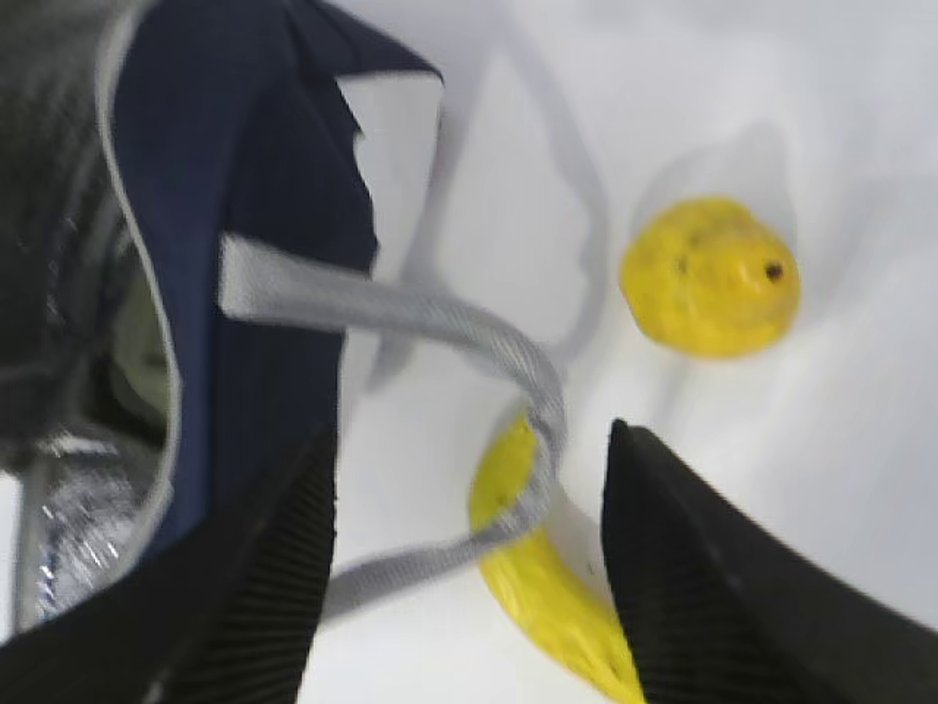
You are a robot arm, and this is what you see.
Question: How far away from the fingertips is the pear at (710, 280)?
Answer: 0.182 m

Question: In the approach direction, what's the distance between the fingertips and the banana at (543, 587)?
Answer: 0.135 m

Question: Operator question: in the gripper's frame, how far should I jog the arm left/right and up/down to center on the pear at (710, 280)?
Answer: 0.095 m to the right, 0.024 m down

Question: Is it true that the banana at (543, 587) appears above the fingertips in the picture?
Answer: no

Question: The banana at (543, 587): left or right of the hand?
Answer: right

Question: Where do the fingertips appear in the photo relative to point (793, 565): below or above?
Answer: above

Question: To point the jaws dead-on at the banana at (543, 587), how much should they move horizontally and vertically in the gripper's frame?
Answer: 0.035 m to the right, 0.157 m down

